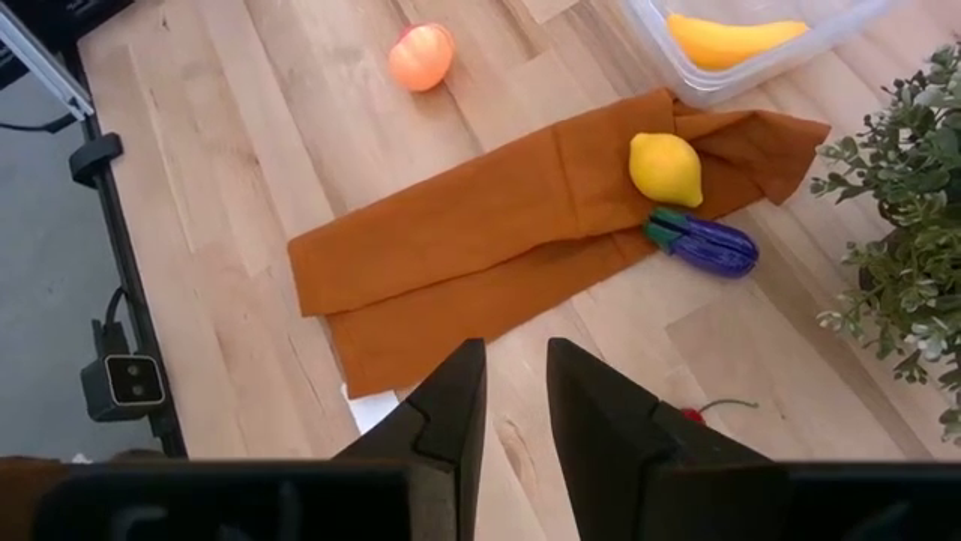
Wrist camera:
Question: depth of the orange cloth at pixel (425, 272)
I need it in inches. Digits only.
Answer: 14.9

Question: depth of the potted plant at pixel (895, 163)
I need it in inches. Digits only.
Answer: 8.4

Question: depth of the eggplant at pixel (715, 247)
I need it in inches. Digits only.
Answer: 12.6

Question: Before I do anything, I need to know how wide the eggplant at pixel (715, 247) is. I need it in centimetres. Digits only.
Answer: 3.1

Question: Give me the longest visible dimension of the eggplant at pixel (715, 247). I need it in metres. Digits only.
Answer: 0.073

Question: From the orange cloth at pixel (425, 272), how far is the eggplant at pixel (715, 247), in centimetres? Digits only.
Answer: 20.7

